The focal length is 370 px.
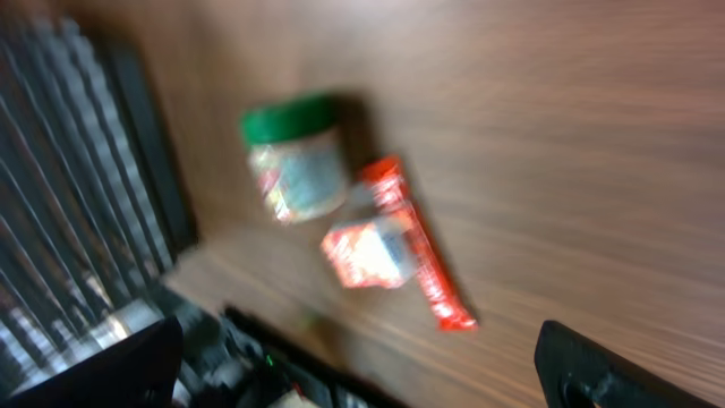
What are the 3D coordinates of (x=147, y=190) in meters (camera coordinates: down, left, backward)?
(-0.015, 0.266, -0.459)

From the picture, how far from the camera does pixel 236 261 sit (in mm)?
497

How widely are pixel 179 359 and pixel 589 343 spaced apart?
98 mm

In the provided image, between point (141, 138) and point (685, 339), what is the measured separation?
1.735 feet

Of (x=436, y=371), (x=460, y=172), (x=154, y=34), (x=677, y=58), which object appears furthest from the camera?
(x=154, y=34)

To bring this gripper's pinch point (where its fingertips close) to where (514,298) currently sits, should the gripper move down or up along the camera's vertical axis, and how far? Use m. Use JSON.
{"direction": "down", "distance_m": 0.035}

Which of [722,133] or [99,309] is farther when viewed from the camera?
[99,309]

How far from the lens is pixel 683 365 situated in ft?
0.71

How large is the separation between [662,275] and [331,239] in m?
0.22

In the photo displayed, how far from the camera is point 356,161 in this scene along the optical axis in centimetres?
29.5

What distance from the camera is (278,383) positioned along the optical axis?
0.49 metres

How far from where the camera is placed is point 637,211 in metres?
0.20

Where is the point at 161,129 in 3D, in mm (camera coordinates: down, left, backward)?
(-91, 248, -459)

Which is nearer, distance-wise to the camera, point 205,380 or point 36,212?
point 36,212

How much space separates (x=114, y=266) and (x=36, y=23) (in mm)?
272

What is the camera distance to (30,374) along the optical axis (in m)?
0.40

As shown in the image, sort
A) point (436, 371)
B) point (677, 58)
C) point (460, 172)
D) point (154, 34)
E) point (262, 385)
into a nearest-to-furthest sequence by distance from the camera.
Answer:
point (677, 58)
point (460, 172)
point (436, 371)
point (154, 34)
point (262, 385)

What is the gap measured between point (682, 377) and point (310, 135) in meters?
0.27

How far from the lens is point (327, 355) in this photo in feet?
1.52

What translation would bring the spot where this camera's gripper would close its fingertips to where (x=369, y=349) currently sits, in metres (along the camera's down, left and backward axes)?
(0.127, -0.012, -0.308)

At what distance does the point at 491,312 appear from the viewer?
0.28 meters

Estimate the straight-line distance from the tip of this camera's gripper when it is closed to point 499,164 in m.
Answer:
0.17

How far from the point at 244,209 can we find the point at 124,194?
148mm

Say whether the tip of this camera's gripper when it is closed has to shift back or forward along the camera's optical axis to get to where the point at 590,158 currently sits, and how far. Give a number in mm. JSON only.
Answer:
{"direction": "forward", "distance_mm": 103}

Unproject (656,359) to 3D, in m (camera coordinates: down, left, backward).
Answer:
(0.097, -0.182, -0.223)

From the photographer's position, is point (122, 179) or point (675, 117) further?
point (122, 179)

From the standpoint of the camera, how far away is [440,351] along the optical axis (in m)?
0.34
